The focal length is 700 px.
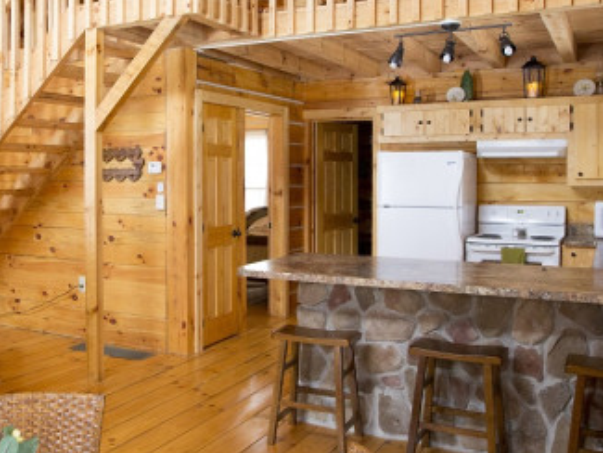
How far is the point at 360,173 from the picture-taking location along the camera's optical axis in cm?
888

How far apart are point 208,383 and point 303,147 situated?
124 inches

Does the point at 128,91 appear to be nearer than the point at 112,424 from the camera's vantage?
No

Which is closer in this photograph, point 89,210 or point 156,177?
point 89,210

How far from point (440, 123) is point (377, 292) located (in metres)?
3.03

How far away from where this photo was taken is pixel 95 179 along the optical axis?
460 centimetres

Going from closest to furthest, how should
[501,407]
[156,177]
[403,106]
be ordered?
[501,407] → [156,177] → [403,106]

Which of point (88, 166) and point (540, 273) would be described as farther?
point (88, 166)

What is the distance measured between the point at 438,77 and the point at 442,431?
14.2ft

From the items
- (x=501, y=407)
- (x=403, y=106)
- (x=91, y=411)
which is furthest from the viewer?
(x=403, y=106)

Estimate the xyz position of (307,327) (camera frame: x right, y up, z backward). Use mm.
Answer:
(15, -541, -3837)

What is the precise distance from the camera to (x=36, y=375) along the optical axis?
4756mm

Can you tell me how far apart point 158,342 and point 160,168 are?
1385 mm

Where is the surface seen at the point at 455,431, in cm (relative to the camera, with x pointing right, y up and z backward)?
(68, -93, -331)

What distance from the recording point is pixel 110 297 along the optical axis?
18.8 feet

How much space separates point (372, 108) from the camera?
6.96 m

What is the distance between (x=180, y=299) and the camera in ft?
17.8

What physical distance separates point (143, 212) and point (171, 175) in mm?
408

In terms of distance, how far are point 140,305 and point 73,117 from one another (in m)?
1.59

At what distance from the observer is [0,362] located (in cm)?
502

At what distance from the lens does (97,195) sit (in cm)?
461

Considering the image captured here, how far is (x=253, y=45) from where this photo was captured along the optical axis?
5492 millimetres

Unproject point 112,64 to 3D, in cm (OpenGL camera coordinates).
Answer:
(-152, 130, -545)
